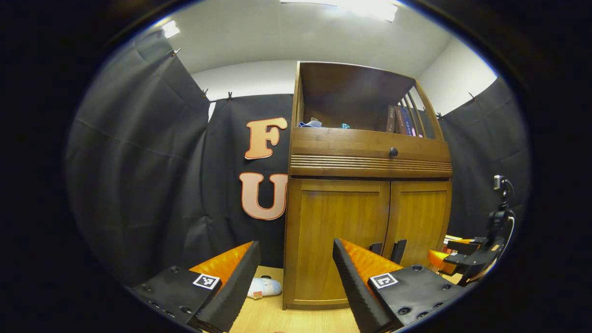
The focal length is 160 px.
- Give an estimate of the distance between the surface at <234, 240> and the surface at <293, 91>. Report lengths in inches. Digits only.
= 53.5
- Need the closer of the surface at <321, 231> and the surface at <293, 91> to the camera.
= surface at <321, 231>
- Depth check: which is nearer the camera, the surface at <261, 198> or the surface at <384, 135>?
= surface at <384, 135>
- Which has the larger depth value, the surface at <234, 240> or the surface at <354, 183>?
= surface at <234, 240>
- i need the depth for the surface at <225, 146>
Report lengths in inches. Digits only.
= 39.7
